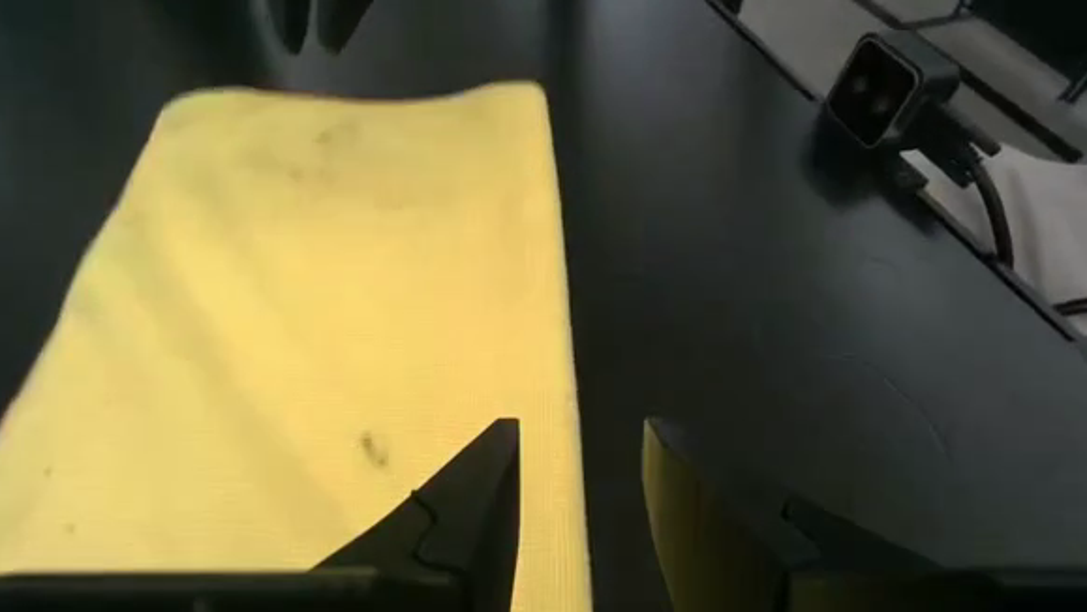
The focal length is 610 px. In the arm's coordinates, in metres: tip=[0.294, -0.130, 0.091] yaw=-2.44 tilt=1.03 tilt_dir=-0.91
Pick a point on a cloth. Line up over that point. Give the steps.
Cloth: at (299, 321)
Where the gripper would land: (546, 606)
Error right in the picture ≈ -0.097 m
Error up in the picture ≈ 0.107 m
Picture right, in the arm's axes = (cos(yaw), sin(yaw)) = (cos(-2.44), sin(-2.44)) = (-0.764, -0.645)
Picture up, in the arm's axes = (-sin(yaw), cos(yaw)) = (0.645, -0.764)
Move = error right × picture right + error up × picture up = -0.097 × (-0.764, -0.645) + 0.107 × (0.645, -0.764) = (0.143, -0.019) m
New position = tip + move = (0.294, -0.130) + (0.143, -0.019) = (0.437, -0.149) m
Length of the move = √(0.143² + (-0.019)²) = 0.144 m
Lined up before the move (within 0.02 m)? 0.144 ≥ 0.02, so no
